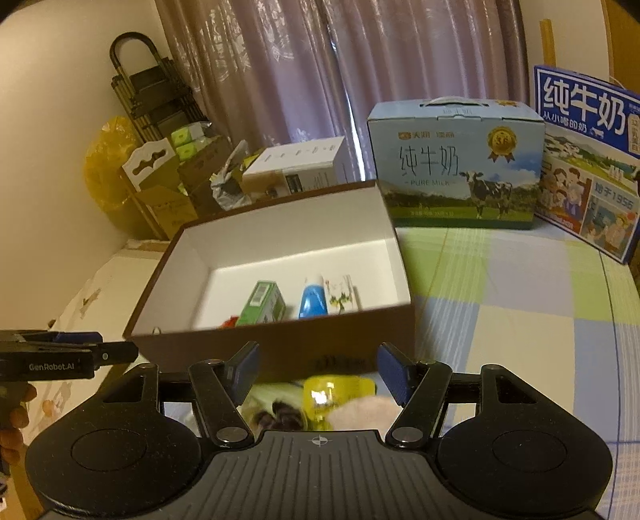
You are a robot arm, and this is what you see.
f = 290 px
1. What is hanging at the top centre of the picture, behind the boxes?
A shiny, pinkish-purple curtain.
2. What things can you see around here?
Milk cartons, an open box, small packages, curtains, a checked cloth, a folded cart and a black gripper.
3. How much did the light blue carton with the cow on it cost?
Can't tell from the photo.
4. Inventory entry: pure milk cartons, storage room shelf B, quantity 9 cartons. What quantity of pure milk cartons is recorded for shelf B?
The entry records 9 cartons.
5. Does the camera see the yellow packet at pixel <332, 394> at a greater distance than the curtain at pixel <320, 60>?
no
